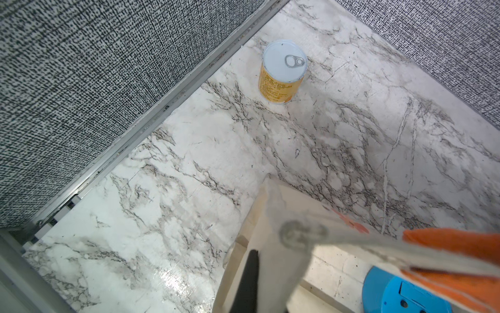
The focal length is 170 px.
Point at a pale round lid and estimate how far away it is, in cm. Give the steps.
Location: (283, 58)
Edges: (268, 44), (301, 77)
Size in pixels = √((301 − 268)² + (77 − 44)²) = 47 px
Physical size ≈ 7.3 cm
Depth = focal length × physical size / size in pixels = 170 × 7.3 / 47 = 26.4 cm
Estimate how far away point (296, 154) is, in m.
0.31
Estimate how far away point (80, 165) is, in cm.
29.5
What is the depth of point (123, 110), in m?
0.30
